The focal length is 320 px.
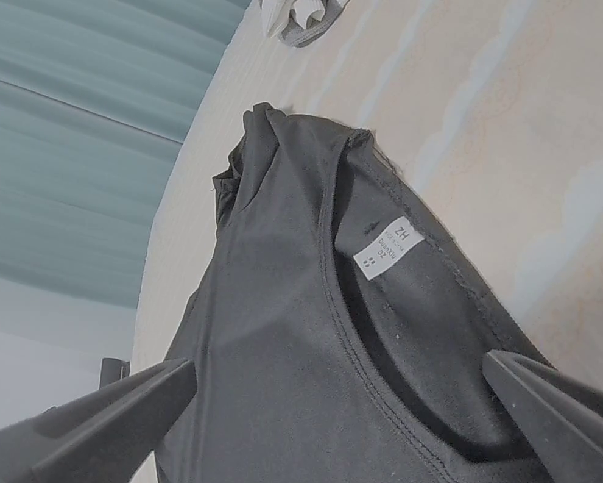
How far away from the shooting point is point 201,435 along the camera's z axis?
12.03 inches

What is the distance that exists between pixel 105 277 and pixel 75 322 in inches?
17.92

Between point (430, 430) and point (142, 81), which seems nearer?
point (430, 430)

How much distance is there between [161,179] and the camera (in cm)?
182.6

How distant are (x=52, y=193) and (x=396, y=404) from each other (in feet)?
7.468

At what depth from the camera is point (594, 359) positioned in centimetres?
7.0

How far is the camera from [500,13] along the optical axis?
11.5cm

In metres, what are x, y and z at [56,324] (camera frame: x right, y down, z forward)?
(-1.911, 0.686, 2.135)

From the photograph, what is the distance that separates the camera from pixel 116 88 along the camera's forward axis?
1.375 meters

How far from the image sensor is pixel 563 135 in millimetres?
88

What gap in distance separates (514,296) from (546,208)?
33mm

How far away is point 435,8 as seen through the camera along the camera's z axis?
0.157 m

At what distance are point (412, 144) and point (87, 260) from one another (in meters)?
2.586

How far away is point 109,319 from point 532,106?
2956mm

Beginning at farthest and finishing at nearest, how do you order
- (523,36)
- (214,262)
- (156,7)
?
(156,7), (214,262), (523,36)

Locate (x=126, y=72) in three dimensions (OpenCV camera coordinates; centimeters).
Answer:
(-88.9, -80.7, 133.1)

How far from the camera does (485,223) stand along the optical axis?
0.374 ft

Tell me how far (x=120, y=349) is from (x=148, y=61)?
83.76 inches

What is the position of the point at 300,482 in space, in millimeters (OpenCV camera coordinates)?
(-3, 140, 162)

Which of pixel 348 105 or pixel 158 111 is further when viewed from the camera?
pixel 158 111

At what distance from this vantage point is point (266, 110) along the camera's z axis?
11.63 inches

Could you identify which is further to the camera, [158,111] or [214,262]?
[158,111]

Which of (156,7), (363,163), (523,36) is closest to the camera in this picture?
(523,36)
